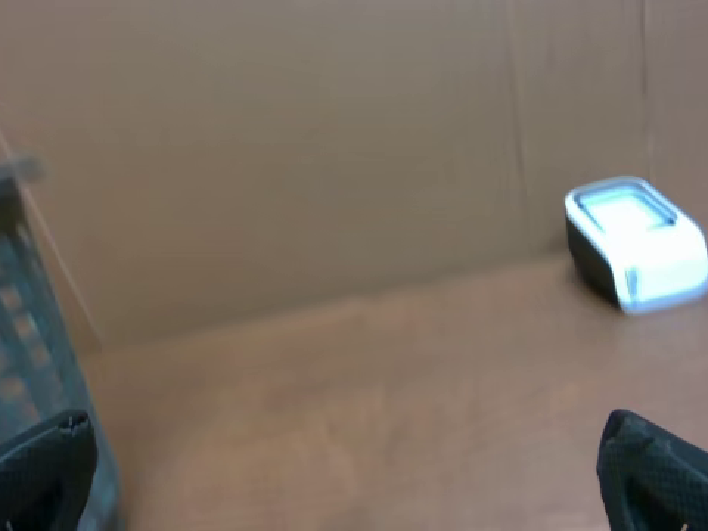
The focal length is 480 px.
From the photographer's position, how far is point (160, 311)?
66.6cm

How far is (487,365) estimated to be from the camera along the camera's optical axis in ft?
1.435

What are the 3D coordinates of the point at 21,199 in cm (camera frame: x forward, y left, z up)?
(27.6, 19.8, 3.9)

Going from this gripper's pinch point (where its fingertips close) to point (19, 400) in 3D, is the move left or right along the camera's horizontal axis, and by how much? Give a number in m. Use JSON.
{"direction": "left", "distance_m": 0.195}

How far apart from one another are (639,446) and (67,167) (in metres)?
0.678

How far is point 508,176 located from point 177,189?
1.339ft

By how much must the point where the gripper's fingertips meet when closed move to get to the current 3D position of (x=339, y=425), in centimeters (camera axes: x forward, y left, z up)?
(31.9, 0.9, -10.4)

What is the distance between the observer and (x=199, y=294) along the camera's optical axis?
2.142 ft

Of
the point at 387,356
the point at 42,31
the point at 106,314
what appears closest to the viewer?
the point at 387,356

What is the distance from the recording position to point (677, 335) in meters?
0.410

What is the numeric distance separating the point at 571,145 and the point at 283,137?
33.8 centimetres

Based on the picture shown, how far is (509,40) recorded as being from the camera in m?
0.524

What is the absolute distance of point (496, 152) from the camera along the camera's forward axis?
57.0 centimetres

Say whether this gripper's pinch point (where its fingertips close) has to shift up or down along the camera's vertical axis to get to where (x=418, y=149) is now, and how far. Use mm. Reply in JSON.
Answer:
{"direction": "up", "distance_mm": 171}

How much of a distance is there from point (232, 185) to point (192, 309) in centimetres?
19.0

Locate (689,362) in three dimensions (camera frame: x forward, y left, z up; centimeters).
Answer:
(37.8, -26.2, -7.5)

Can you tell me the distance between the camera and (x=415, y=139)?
0.567 m

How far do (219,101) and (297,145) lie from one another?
0.340 ft

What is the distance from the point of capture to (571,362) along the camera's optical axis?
1.359 ft

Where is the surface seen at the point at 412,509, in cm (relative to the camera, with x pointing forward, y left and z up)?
(31.9, -3.9, -16.3)

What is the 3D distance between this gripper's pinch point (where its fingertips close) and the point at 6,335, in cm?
26.3

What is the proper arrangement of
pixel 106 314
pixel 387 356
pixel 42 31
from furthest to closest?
pixel 106 314 > pixel 42 31 > pixel 387 356

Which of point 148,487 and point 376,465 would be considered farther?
point 148,487

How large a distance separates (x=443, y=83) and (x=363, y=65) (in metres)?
0.092

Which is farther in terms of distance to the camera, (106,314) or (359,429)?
(106,314)

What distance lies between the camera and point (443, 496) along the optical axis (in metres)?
0.323

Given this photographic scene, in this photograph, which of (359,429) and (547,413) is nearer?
(547,413)
